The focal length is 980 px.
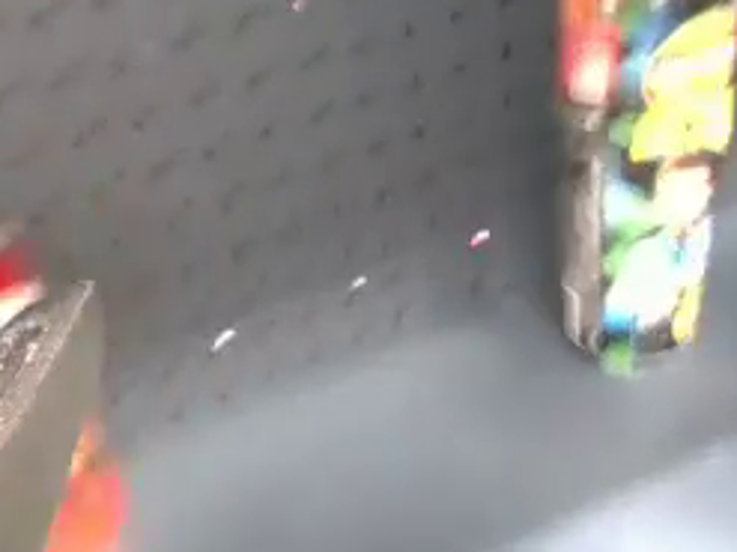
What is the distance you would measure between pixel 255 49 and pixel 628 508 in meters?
0.257

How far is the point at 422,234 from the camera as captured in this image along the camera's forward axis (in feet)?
1.642

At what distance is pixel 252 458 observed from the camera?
1.543 feet

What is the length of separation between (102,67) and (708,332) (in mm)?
335

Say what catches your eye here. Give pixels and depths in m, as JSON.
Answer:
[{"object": "back can", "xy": [651, 132], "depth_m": 0.417}]

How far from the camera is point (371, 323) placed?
0.513 meters

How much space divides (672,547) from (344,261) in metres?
0.205

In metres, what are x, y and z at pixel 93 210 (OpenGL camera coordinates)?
(-0.115, 0.027, -0.420)

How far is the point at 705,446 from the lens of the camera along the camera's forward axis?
457 mm

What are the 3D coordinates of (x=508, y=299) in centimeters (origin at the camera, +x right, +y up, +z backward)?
(8.0, -1.4, -55.1)

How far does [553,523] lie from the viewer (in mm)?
424

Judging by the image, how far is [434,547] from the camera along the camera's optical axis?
418mm

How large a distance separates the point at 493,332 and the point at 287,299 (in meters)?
0.120

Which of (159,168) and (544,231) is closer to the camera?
(159,168)

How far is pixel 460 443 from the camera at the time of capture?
1.537ft

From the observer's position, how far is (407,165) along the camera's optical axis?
476 millimetres

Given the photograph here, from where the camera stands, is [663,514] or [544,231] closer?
[663,514]
